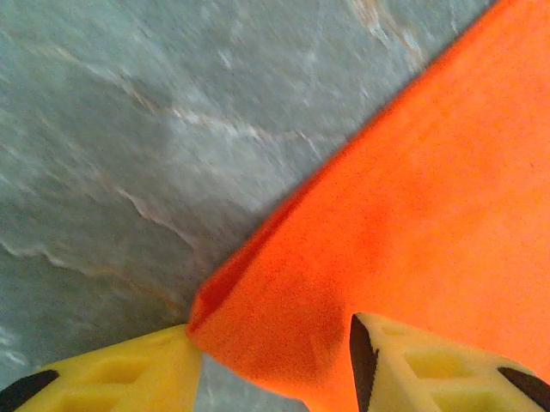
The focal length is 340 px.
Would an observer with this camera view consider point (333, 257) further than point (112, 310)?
Yes

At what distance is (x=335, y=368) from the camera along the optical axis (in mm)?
116

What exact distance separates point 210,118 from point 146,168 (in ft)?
0.066

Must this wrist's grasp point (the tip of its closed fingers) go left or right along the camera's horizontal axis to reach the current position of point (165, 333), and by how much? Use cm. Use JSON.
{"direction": "left", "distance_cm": 2.7}

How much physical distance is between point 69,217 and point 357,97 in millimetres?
85

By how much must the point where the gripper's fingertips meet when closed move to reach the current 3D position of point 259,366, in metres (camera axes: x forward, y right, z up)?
(0.011, -0.005, -0.015)

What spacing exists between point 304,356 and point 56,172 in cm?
8.9

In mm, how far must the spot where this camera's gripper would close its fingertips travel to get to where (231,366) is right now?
20

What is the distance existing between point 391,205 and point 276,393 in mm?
75

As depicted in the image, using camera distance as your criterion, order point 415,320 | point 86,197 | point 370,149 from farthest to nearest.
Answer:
point 415,320, point 370,149, point 86,197

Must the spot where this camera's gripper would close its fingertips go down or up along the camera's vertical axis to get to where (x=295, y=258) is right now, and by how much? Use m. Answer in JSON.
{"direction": "up", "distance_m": 0.019}

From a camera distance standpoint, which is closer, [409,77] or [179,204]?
[179,204]

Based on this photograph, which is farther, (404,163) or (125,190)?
(404,163)

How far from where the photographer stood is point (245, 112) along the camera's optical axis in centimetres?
8.9

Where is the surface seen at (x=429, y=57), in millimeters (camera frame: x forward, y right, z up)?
(111, 53, 50)

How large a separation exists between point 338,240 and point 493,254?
0.082 metres

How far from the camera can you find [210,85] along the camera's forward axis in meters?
0.084

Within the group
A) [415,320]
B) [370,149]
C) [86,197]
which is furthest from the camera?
[415,320]

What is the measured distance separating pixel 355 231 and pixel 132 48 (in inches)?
3.18

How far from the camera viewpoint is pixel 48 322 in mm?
80

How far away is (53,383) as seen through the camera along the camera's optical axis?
6.2 centimetres

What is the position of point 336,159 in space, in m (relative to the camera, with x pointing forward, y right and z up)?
(0.104, 0.020, 0.015)

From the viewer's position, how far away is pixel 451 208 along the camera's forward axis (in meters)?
0.124

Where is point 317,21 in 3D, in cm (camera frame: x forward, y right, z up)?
(9.2, 1.3, 5.1)

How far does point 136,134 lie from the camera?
79 mm

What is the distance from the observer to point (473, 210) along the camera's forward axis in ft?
0.425

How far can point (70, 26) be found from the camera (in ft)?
0.228
